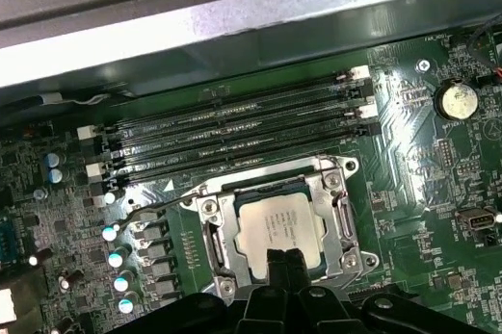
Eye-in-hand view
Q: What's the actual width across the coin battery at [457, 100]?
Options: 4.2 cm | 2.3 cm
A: 2.3 cm
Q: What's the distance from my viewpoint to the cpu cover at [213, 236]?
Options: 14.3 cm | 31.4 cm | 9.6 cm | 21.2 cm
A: 21.2 cm
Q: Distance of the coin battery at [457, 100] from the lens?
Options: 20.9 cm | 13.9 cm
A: 20.9 cm
